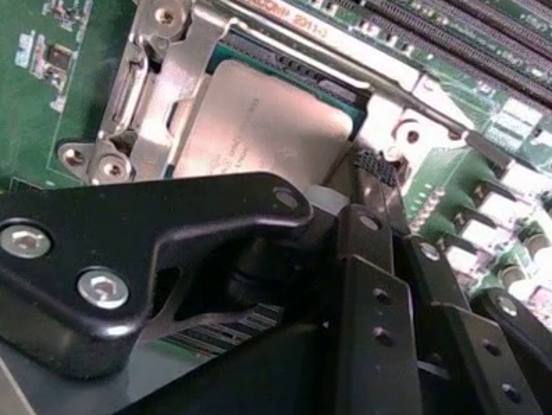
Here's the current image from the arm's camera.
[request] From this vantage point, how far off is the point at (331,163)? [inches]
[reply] 6.0 in.
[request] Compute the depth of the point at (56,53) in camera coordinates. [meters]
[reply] 0.149 m.
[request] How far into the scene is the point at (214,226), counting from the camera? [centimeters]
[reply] 9.7 cm.
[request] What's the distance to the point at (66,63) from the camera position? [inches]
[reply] 5.9 in.
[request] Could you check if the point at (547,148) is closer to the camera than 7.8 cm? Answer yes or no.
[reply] No.
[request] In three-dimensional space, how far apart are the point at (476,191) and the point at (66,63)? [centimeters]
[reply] 12.0 cm.
